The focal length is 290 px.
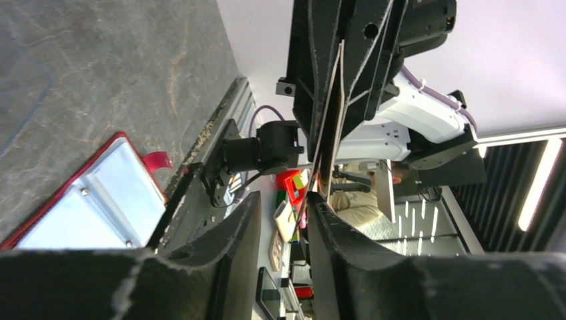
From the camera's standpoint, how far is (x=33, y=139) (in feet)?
0.71

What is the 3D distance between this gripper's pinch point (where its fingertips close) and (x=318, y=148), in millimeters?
31

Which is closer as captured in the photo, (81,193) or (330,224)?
(330,224)

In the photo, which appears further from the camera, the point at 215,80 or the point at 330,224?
the point at 215,80

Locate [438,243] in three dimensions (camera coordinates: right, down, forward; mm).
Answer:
(2217, 1215, 4237)

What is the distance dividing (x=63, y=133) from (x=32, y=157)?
33 mm

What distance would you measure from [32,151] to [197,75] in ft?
1.03

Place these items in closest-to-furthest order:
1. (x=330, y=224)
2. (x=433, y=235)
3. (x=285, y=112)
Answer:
(x=330, y=224)
(x=285, y=112)
(x=433, y=235)

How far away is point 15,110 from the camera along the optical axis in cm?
20.6

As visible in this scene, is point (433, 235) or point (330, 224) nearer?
point (330, 224)

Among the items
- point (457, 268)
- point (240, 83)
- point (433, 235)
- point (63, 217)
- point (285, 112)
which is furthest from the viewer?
point (433, 235)

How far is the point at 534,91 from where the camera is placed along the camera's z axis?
2.273 ft

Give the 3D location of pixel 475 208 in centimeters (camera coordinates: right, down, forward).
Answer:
(259.4, 64.9, 396.3)

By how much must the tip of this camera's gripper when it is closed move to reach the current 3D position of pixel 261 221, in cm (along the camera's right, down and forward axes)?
(-6.3, 13.2, 58.1)

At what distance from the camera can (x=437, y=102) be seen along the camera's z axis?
40.3 cm

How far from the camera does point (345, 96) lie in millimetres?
155

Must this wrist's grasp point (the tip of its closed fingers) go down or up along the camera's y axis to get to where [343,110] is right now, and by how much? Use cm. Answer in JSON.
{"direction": "up", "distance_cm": 4.5}

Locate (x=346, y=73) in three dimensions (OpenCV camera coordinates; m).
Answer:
(0.032, -0.049, 0.158)

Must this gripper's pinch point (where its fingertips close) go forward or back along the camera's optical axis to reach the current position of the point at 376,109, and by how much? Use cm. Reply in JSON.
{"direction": "forward", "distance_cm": 6.2}

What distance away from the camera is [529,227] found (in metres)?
2.96

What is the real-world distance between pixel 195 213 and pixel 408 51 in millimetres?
348

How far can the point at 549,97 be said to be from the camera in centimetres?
70.0

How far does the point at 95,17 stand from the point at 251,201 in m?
0.29

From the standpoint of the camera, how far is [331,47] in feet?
0.54

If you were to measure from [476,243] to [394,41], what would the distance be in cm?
464.8

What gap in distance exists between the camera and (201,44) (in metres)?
0.52

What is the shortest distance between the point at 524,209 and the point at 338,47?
3792 mm
